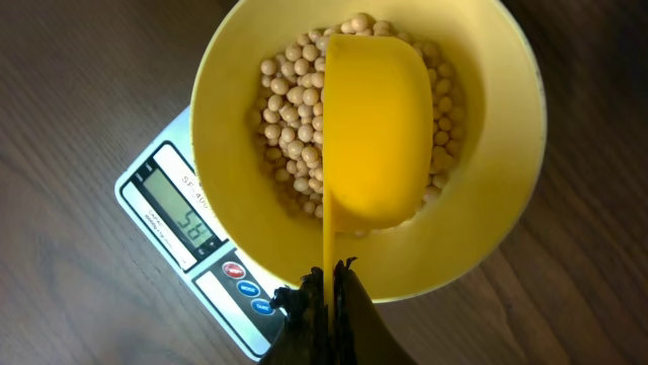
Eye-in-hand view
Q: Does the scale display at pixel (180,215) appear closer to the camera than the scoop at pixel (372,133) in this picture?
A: no
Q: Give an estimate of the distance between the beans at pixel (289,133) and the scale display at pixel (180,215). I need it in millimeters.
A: 98 millimeters
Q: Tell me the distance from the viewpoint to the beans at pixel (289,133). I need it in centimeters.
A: 14.7 centimeters
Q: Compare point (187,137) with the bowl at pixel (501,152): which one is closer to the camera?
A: the bowl at pixel (501,152)
